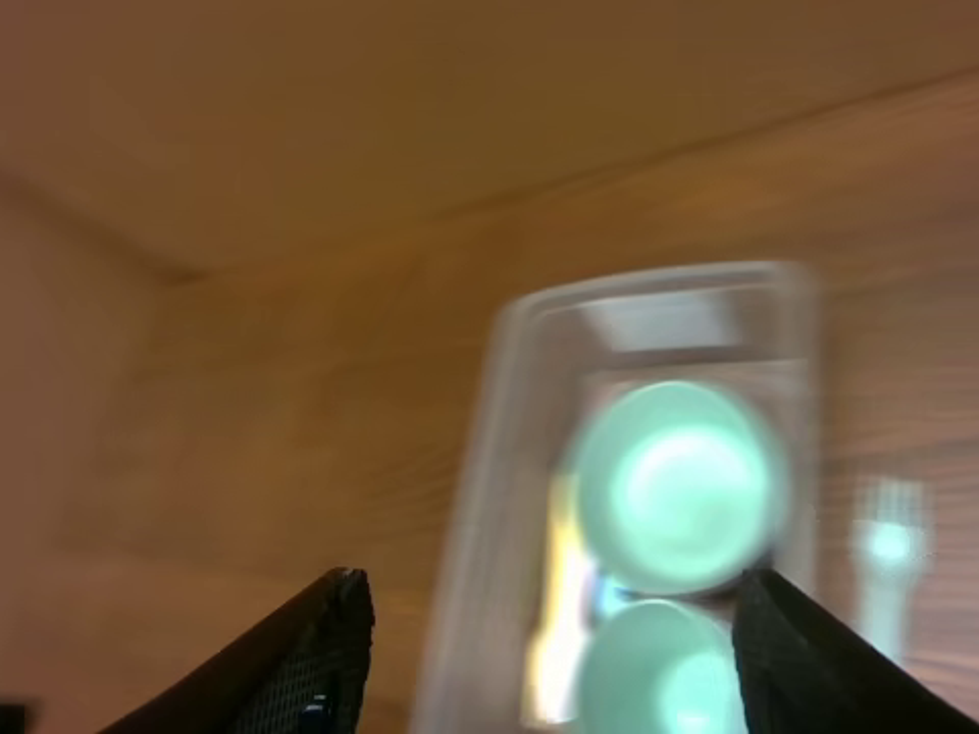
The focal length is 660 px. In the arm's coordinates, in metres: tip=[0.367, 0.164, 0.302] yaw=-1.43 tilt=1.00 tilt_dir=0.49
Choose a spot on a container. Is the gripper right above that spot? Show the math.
Container: at (698, 323)
Spot straight below the gripper: (835, 683)
Offset right in the image ≈ -0.035 m
Offset up in the image ≈ 0.200 m
Image right, in the arm's axes = (cos(yaw), sin(yaw)) = (cos(-1.43), sin(-1.43)) = (0.140, -0.990)
Image up, in the arm's axes = (-sin(yaw), cos(yaw)) = (0.990, 0.140)
Move = offset right · image right + offset up · image up = -0.035 · (0.140, -0.990) + 0.200 · (0.990, 0.140) = (0.193, 0.063) m
Goal = tip + move = (0.367, 0.164) + (0.193, 0.063) = (0.560, 0.227) m
Length of the move = √(0.193² + 0.063²) = 0.203 m
Lined up (within 0.02 m)? 0.203 ≥ 0.02, so no
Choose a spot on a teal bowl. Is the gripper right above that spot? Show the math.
Teal bowl: at (680, 457)
Spot straight below the gripper: (835, 683)
Offset right in the image ≈ -0.065 m
Offset up in the image ≈ 0.129 m
Image right, in the arm's axes = (cos(yaw), sin(yaw)) = (cos(-1.43), sin(-1.43)) = (0.140, -0.990)
Image up, in the arm's axes = (-sin(yaw), cos(yaw)) = (0.990, 0.140)
Move = offset right · image right + offset up · image up = -0.065 · (0.140, -0.990) + 0.129 · (0.990, 0.140) = (0.119, 0.082) m
Goal = tip + move = (0.367, 0.164) + (0.119, 0.082) = (0.486, 0.246) m
Length of the move = √(0.119² + 0.082²) = 0.145 m
Lined up (within 0.02 m)? 0.145 ≥ 0.02, so no
